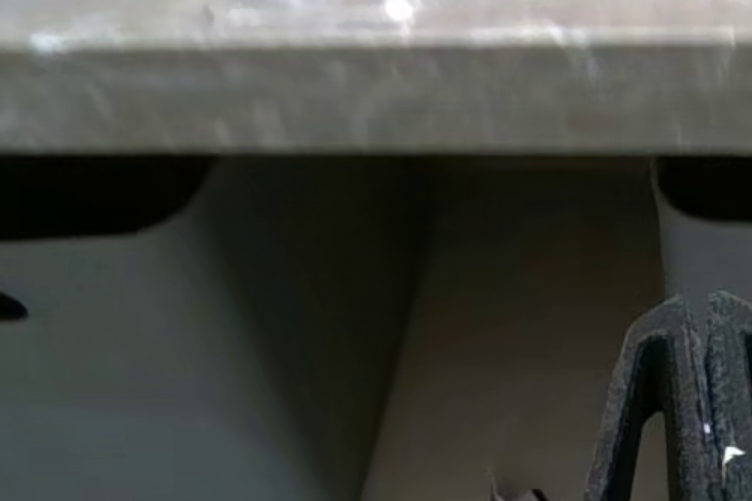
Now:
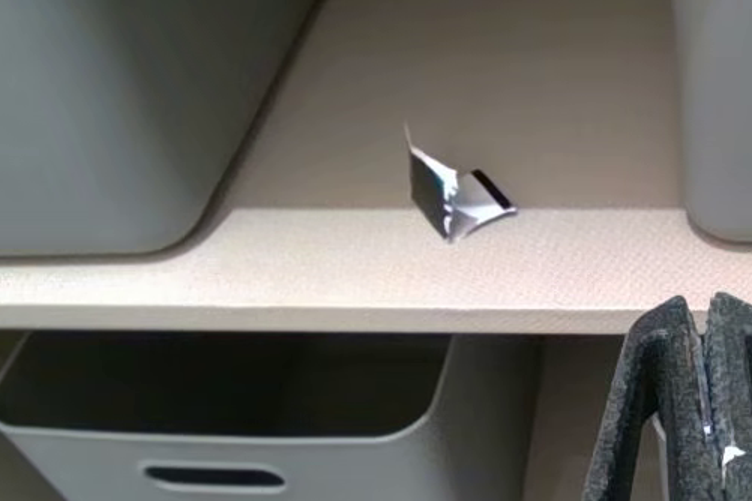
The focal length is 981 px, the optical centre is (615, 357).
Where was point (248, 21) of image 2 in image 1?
[372, 375]
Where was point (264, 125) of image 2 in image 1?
[380, 439]
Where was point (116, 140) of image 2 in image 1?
out of view
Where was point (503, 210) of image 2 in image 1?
out of view
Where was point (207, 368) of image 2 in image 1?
out of view
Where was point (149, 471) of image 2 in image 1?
out of view
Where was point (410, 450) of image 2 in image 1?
out of view
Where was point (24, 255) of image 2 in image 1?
out of view
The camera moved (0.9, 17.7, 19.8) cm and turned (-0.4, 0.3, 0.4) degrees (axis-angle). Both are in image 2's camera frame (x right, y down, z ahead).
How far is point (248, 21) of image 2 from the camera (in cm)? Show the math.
Match in image 1: (372, 375)
Lens distortion: small
With the camera's turn undone = (372, 375) rotated by (0.4, -0.3, -0.4) degrees = (367, 370)
Parallax in y = 370 - 21 = 349 px
Pixels from centre = 370 - 357 = 13 px
Depth = (focal length × move down - pixels from centre × move ahead) / parallax = (981 × 17.7 - 13 × 19.8) / 349 = (17363.7 - 257.4) / 349 = 17106.3 / 349 = 49.0 cm
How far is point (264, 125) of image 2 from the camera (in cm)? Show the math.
Match in image 1: (380, 439)
Lens distortion: small
With the camera's turn undone = (380, 439) rotated by (0.4, -0.3, -0.4) degrees = (375, 434)
Parallax in y = 434 - 125 = 309 px
Pixels from centre = 434 - 357 = 77 px
Depth = (focal length × move down - pixels from centre × move ahead) / parallax = (981 × 17.7 - 77 × 19.8) / 309 = (17363.7 - 1524.6) / 309 = 15839.1 / 309 = 51.3 cm
